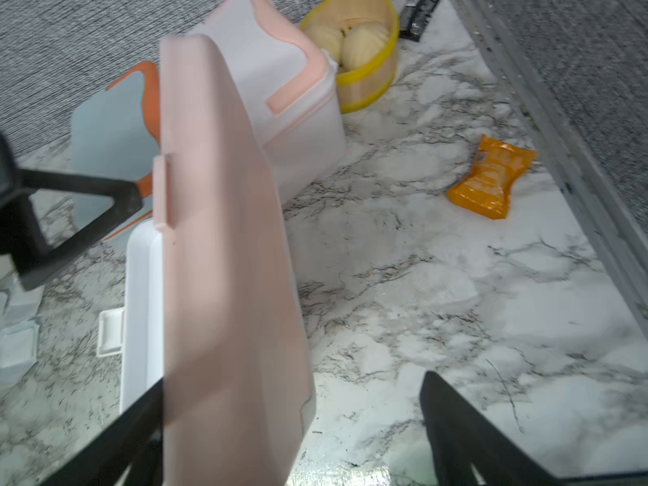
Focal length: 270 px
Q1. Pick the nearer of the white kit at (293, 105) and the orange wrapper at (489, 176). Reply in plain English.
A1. Measured from the camera, the closer of the white kit at (293, 105) and the orange wrapper at (489, 176) is the white kit.

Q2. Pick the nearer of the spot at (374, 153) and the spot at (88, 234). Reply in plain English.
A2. Measured from the camera, the closer of the spot at (374, 153) and the spot at (88, 234) is the spot at (88, 234).

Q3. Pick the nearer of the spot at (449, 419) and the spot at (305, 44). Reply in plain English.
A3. Measured from the camera, the closer of the spot at (449, 419) and the spot at (305, 44) is the spot at (449, 419).

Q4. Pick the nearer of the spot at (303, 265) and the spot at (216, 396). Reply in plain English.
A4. Measured from the camera, the closer of the spot at (303, 265) and the spot at (216, 396) is the spot at (216, 396).

